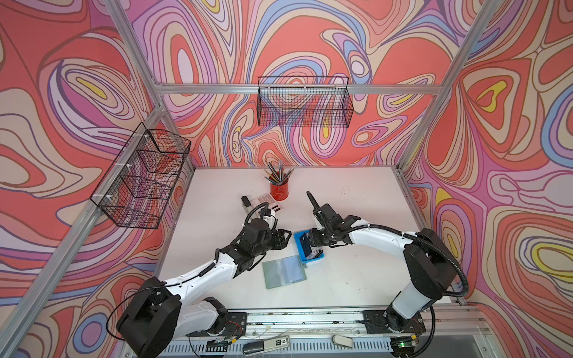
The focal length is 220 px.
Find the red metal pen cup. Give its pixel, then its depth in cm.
(278, 193), 104.4 cm
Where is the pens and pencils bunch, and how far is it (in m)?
(278, 178), 1.064 m
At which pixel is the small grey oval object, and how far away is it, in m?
(339, 339), 0.691 m
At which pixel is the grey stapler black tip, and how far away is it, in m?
(244, 198), 1.037 m
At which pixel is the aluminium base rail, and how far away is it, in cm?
(310, 322), 76.1 cm
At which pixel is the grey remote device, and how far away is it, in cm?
(280, 342), 68.1 cm
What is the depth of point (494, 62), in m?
0.717
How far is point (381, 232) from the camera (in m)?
0.565
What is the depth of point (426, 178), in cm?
106.0
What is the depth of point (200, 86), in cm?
92.7
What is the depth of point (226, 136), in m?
1.134
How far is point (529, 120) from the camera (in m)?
0.605
